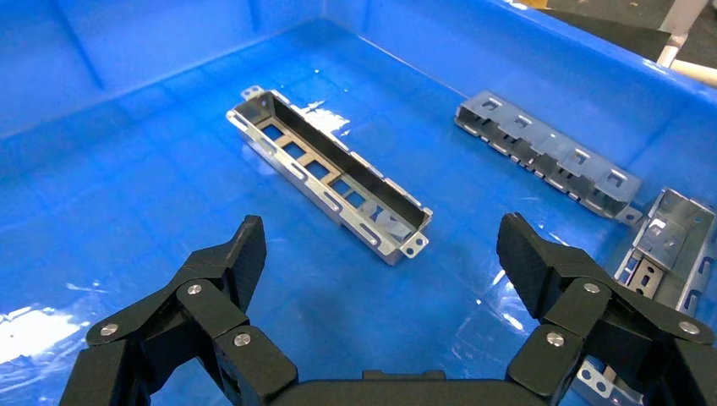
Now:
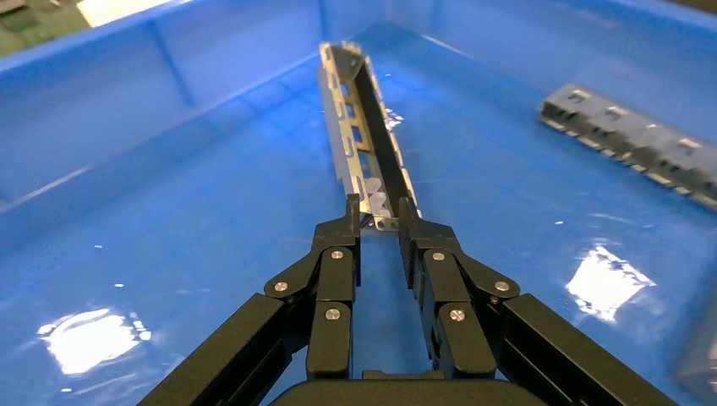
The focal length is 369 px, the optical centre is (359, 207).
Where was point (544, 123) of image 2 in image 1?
[461, 128]
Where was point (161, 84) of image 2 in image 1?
[64, 64]
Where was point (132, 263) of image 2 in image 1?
[17, 255]
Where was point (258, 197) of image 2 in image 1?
[167, 189]
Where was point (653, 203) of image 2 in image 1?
[549, 206]
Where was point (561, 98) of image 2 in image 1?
[477, 105]
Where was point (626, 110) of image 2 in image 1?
[532, 119]
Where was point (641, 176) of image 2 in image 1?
[540, 181]
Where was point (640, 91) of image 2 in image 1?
[544, 103]
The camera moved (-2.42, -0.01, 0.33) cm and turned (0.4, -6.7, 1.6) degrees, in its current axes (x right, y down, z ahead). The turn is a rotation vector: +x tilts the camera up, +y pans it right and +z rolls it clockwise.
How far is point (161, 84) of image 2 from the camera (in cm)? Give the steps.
Same point in image 1: (64, 64)
Lens distortion: small
With the camera's turn undone = (64, 64) rotated by (-0.4, 6.7, -1.6) degrees = (126, 85)
Shift in x = 126 - 161 = -35 px
Pixels from centre = 126 - 359 = -233 px
Depth = (focal length * move right - pixels from centre * move ahead) / shift = (369 * (-2.42) - (-233) * 0.33) / (-35) = (-892.98 - (-76.89)) / (-35) = -816.09 / (-35) = 23.3 cm
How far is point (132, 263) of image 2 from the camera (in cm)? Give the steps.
Same point in image 1: (17, 255)
Lens distortion: small
With the camera's turn undone = (17, 255) rotated by (-0.4, 6.7, -1.6) degrees = (91, 261)
Shift in x = 91 - 132 = -41 px
Pixels from centre = 91 - 359 = -268 px
Depth = (focal length * move right - pixels from centre * move ahead) / shift = (369 * (-2.42) - (-268) * 0.33) / (-41) = (-892.98 - (-88.44)) / (-41) = -804.54 / (-41) = 19.6 cm
